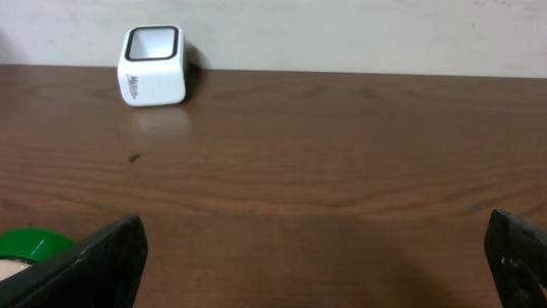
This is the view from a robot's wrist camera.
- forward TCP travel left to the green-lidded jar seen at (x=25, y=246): 84 millimeters.
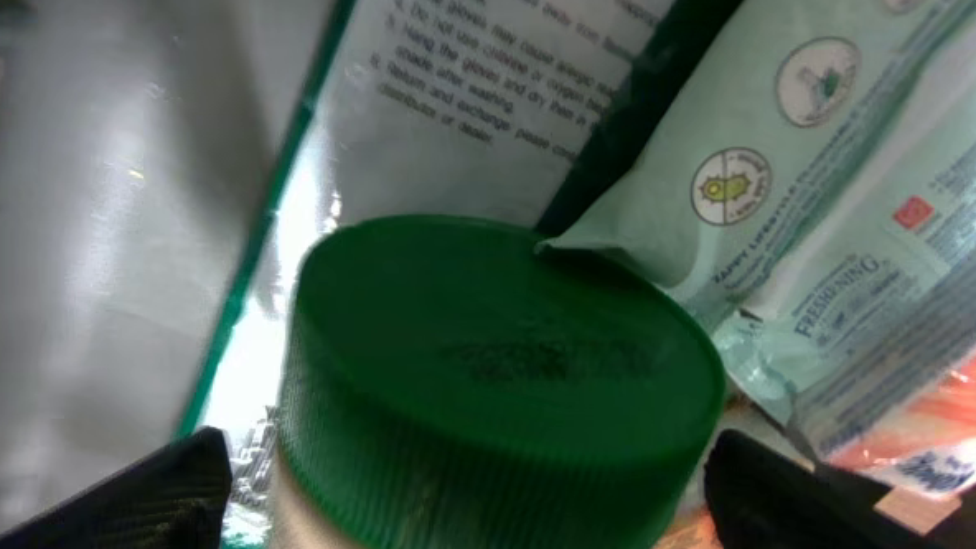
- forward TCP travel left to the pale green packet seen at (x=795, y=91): 16 millimeters.
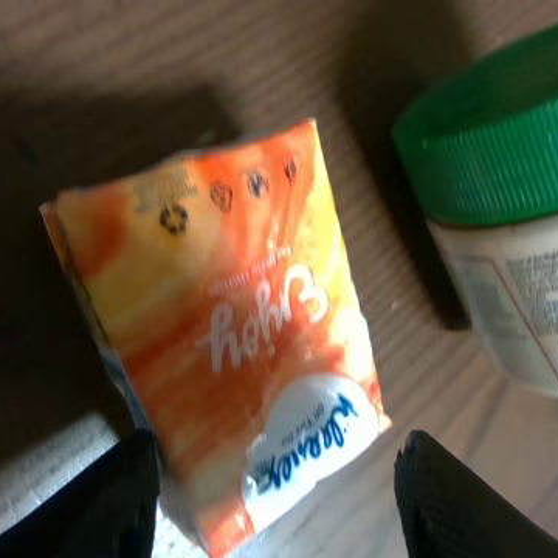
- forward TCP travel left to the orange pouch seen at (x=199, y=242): 10 millimeters.
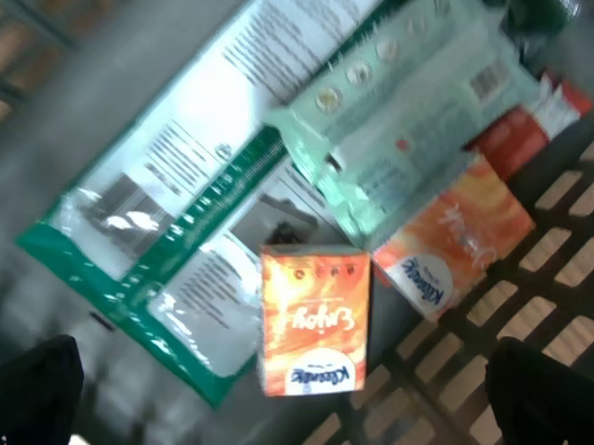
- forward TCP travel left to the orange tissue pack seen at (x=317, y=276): 99 millimeters.
